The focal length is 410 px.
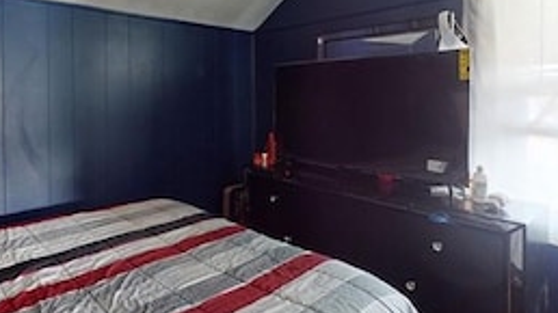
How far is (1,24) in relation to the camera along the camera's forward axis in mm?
1793

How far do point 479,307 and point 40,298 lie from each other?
5.74ft

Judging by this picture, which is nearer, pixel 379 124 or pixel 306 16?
pixel 379 124

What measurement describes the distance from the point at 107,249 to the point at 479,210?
64.8 inches

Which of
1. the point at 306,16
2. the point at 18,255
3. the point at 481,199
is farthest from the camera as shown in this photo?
the point at 306,16

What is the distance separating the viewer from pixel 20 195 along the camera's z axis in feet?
6.56

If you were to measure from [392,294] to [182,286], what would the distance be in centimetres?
70

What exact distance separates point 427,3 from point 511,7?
42 cm

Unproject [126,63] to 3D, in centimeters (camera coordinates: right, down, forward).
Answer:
(-106, -63, 250)

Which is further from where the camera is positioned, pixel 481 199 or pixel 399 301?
pixel 481 199

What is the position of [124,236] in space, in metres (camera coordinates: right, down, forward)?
(-0.74, 0.36, 1.79)

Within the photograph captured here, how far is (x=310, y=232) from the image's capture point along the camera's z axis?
8.43 feet

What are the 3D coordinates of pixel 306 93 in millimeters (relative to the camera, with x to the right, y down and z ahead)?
(93, -419, 2679)

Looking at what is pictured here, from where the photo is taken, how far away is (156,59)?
8.86 feet

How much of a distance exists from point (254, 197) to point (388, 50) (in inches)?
49.7

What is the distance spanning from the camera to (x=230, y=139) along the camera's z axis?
3.38 metres

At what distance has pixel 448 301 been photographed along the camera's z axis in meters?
2.16

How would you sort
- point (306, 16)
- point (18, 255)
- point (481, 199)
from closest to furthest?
point (18, 255)
point (481, 199)
point (306, 16)

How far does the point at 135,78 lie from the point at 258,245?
145 centimetres

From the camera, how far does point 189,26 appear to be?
9.50 feet

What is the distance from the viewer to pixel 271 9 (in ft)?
10.5

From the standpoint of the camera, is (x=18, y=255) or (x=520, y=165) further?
(x=520, y=165)

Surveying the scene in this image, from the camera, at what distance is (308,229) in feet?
8.46
